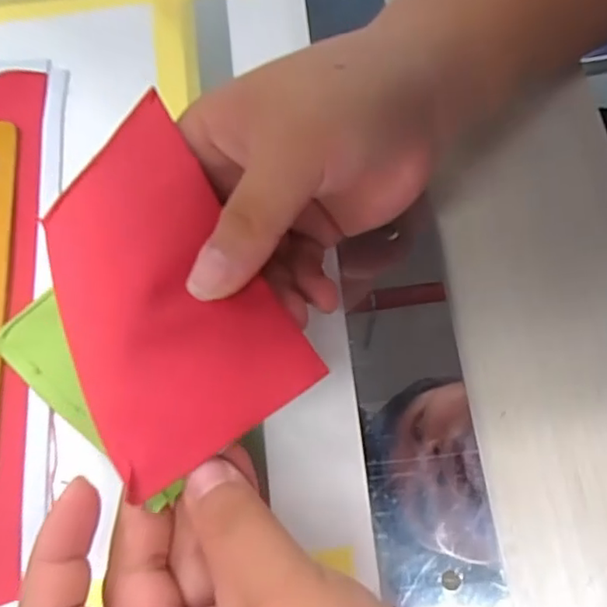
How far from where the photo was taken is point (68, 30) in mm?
339

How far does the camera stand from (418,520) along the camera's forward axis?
24.7cm

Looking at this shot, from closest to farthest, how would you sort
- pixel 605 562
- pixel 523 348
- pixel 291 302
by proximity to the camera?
pixel 291 302 → pixel 605 562 → pixel 523 348

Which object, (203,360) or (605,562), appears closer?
(203,360)

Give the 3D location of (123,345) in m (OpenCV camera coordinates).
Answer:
(-0.065, 0.015, 0.209)

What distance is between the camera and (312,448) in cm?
25.3

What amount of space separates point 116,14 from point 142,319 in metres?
0.229

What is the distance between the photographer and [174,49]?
33.6cm

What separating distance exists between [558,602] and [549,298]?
141mm

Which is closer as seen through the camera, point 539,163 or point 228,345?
point 228,345

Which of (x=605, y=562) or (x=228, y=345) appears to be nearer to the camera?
(x=228, y=345)

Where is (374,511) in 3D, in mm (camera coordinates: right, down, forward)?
(30, 88, 246)

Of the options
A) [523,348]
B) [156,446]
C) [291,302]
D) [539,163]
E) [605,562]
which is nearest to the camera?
[156,446]

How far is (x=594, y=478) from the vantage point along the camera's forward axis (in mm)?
259

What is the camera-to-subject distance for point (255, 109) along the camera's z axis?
0.692 ft

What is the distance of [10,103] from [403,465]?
286 millimetres

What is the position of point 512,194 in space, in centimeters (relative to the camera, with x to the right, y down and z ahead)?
(11.4, -5.9, 30.8)

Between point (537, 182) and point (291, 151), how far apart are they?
0.176m

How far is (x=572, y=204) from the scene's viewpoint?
0.316m

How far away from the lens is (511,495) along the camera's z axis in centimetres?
25.4

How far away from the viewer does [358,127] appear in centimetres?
20.6

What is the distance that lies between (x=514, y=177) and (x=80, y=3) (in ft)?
0.907

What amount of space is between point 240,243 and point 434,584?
161mm
